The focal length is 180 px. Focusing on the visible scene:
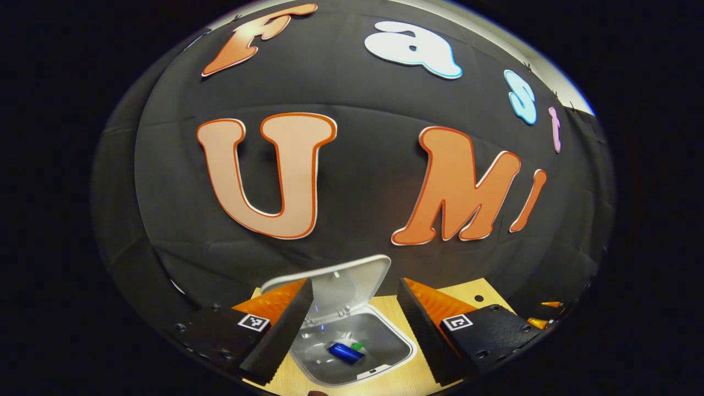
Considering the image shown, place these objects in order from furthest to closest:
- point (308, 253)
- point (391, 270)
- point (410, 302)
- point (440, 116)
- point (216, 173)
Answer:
1. point (391, 270)
2. point (308, 253)
3. point (216, 173)
4. point (440, 116)
5. point (410, 302)

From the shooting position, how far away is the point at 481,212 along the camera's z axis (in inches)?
15.26

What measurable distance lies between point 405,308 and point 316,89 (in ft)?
1.193

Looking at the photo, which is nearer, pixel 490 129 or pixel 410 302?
pixel 410 302

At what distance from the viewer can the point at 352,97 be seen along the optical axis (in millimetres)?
256

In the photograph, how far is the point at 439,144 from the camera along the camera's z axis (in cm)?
29.1

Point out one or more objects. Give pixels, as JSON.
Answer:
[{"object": "bin", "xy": [396, 342]}, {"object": "pop can", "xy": [345, 352]}]

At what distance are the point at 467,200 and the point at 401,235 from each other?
19.1cm

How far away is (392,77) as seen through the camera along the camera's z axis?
0.239m

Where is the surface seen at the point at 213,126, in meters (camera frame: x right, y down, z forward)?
(-0.297, -0.191, 0.254)

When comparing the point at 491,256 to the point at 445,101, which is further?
the point at 491,256

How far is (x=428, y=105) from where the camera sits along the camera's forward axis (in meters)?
0.266

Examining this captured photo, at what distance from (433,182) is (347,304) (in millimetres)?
329

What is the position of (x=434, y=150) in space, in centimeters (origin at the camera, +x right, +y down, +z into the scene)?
(15.8, -11.7, 29.7)

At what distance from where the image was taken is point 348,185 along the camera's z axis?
1.086ft

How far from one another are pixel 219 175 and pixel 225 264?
338mm

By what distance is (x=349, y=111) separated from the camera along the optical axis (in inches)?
10.50

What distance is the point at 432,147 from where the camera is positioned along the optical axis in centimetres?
29.4
